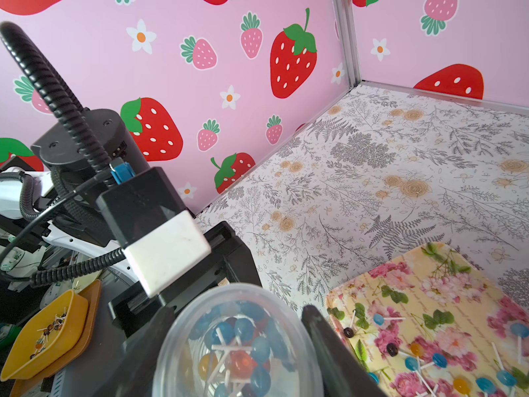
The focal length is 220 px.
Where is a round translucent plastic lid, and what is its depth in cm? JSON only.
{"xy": [225, 360], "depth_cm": 8.0}
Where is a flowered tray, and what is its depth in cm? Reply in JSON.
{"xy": [459, 315], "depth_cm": 30.7}
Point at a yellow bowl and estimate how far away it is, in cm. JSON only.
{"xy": [20, 367], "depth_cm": 59.5}
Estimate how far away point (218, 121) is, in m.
0.69
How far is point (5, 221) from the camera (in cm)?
34.3
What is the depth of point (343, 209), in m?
0.50
